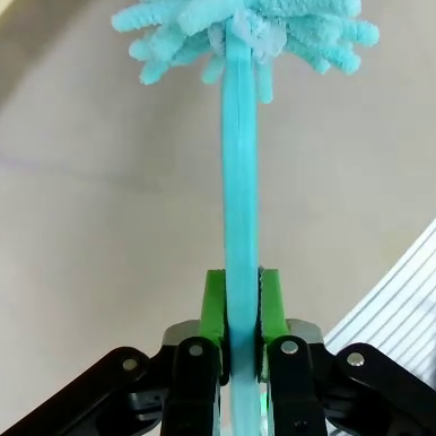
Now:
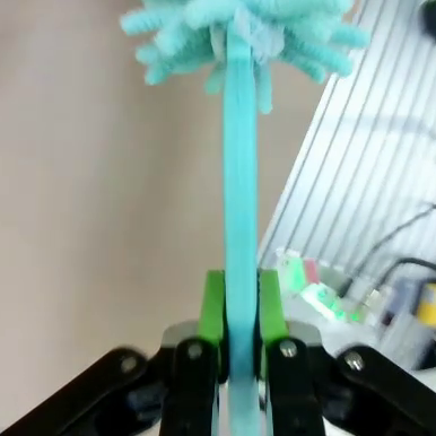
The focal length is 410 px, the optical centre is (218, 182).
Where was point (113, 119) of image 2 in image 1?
[147, 287]
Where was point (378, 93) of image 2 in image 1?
[408, 271]
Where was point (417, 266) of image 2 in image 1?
hidden
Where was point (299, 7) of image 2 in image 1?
moved
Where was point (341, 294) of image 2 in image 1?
hidden
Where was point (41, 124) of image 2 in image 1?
[74, 270]
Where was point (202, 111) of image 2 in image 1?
hidden
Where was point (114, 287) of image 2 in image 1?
hidden
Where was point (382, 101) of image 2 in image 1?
[408, 279]
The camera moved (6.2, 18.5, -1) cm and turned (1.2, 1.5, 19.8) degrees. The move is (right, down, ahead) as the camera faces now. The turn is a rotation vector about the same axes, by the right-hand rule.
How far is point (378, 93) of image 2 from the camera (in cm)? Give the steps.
In image 1: (408, 271)
Lens distortion: too large to triangulate
Depth ≈ 60.1 cm
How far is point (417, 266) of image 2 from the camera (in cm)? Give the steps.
In image 1: hidden, so can't triangulate
Depth ≈ 66.2 cm
